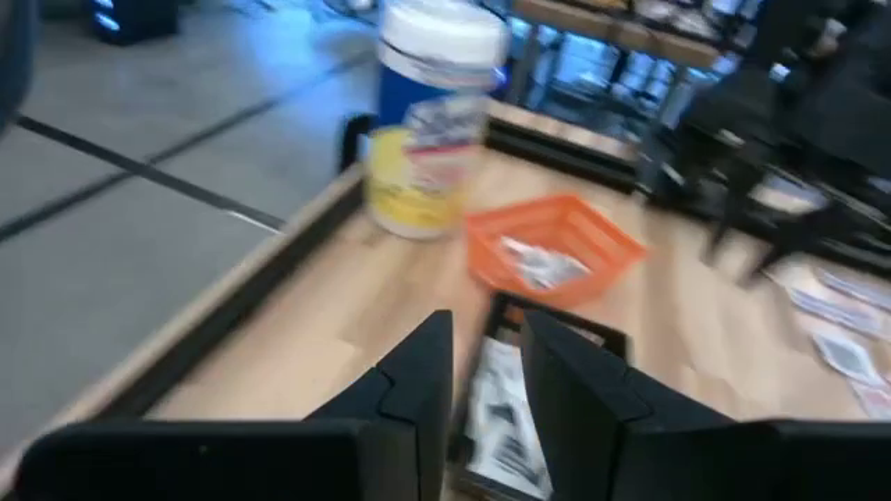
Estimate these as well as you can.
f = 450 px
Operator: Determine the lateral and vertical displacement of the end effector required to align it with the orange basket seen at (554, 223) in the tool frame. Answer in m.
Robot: Shift 0.110 m to the right and 0.087 m down.
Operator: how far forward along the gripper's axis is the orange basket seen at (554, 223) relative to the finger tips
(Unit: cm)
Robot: Looks like 40.0 cm.
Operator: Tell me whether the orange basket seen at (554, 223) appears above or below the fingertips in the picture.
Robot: In the picture, the orange basket seen at (554, 223) is above the fingertips.
